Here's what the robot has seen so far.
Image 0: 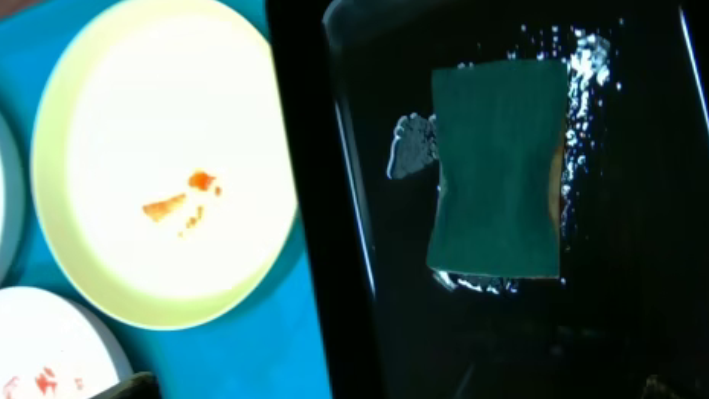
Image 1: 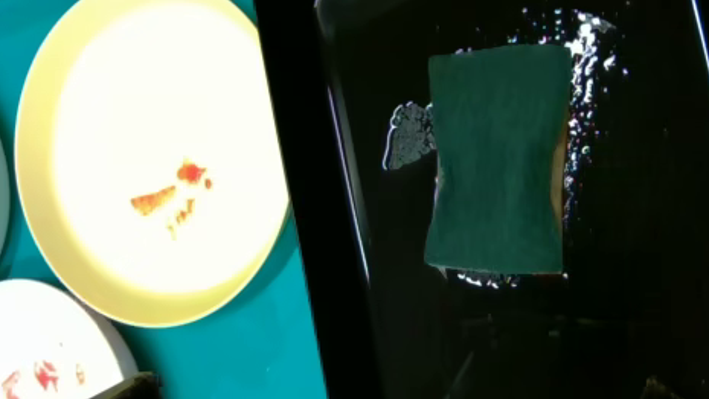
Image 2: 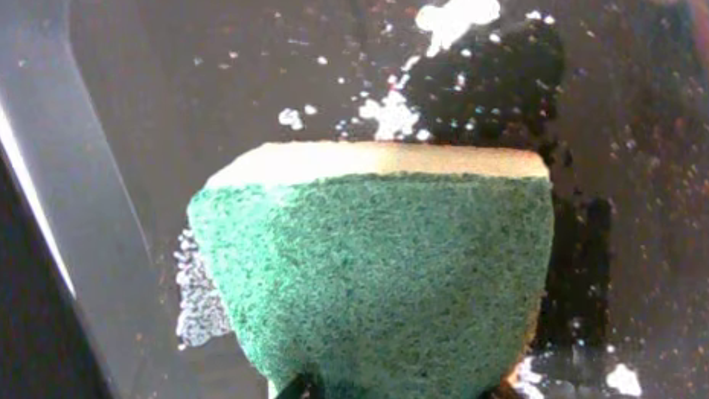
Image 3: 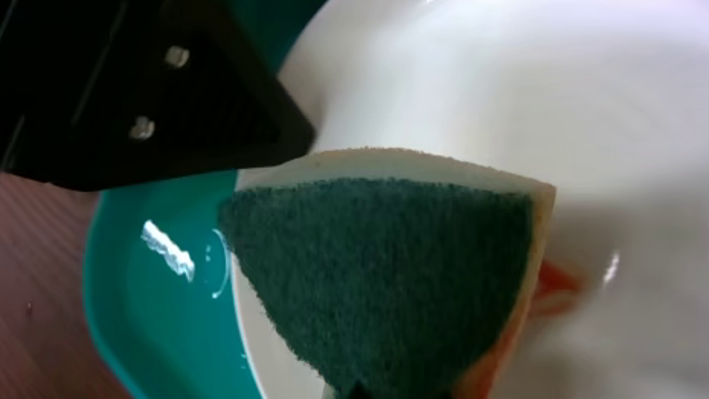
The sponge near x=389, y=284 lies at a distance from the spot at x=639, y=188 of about 0.092 m.
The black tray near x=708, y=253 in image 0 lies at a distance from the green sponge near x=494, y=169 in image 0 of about 0.097 m.
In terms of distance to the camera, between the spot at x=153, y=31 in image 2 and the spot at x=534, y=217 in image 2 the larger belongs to the spot at x=153, y=31 in image 2.
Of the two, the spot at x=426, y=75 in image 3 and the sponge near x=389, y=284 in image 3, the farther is the spot at x=426, y=75 in image 3.
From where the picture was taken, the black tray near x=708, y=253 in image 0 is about 0.194 m away.
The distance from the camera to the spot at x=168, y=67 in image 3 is 0.134 m.
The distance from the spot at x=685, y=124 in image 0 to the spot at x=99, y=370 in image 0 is 0.348 m.
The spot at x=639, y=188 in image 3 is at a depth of 0.130 m.
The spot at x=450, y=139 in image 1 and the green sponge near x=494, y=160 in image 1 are 0.021 m apart.
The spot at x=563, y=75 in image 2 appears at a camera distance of 0.091 m.
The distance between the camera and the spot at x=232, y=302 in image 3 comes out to 0.212 m.
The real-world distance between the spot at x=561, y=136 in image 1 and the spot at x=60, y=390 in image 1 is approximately 0.330 m.
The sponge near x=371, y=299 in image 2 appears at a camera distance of 0.080 m.
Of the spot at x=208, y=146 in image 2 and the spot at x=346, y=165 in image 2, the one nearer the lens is the spot at x=346, y=165 in image 2.
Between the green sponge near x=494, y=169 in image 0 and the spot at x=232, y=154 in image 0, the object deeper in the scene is the spot at x=232, y=154 in image 0.
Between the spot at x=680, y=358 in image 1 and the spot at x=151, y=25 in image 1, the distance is 0.310 m.
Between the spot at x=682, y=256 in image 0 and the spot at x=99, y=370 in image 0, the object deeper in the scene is the spot at x=99, y=370 in image 0.
